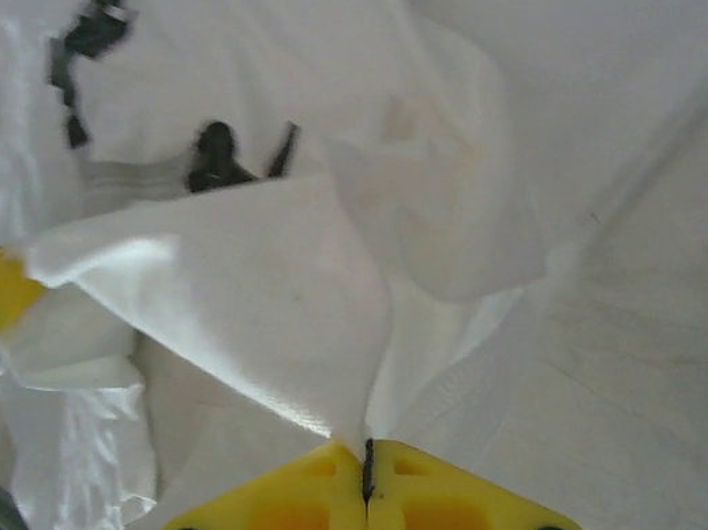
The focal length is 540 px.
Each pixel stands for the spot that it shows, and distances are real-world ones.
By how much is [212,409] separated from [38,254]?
130 millimetres

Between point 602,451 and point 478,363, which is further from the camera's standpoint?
point 478,363

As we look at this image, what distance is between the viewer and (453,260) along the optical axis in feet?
0.74

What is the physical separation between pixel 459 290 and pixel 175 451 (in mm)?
225

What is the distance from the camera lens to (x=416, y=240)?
0.24 m

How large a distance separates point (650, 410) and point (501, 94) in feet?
0.44

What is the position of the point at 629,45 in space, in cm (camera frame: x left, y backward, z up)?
(-10.1, -19.5, 8.1)

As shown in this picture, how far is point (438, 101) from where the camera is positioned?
23.8cm

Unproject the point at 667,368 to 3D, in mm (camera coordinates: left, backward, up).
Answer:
(-112, -188, -37)

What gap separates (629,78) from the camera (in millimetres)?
195

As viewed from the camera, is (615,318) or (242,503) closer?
(242,503)

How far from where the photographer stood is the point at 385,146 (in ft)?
0.81

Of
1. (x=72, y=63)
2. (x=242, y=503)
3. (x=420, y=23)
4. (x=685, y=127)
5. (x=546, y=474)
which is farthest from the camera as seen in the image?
(x=72, y=63)

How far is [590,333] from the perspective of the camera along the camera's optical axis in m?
0.20

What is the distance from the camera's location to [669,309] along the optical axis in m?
0.19

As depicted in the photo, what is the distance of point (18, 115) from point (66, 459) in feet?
0.96

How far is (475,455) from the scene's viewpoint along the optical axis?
0.23 metres
